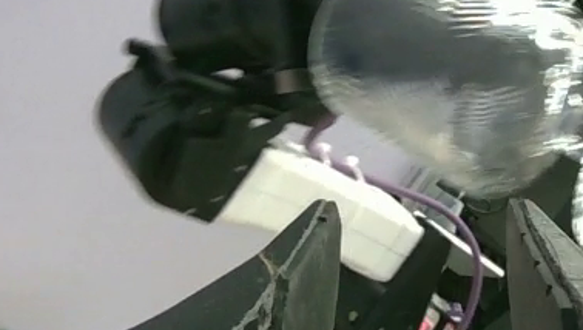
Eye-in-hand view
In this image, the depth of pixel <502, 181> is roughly 20.5 cm.
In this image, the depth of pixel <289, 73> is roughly 28.2 cm.
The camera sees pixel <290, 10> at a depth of 28.2 cm.
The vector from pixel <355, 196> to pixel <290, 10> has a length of 20.4 cm.
